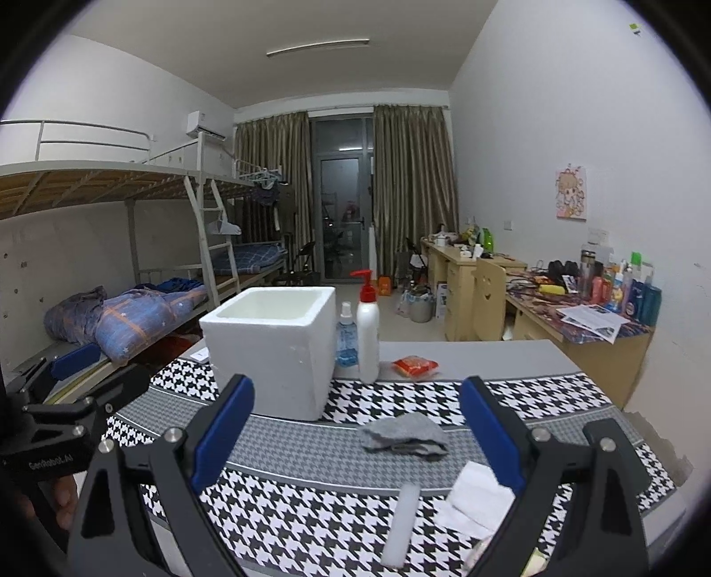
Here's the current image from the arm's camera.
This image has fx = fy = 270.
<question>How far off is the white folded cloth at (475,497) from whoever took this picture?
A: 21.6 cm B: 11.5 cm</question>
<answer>A</answer>
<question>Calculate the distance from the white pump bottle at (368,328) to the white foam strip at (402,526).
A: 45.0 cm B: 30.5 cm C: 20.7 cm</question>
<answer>B</answer>
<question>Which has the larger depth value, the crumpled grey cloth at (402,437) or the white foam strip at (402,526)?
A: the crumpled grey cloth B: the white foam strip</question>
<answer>A</answer>
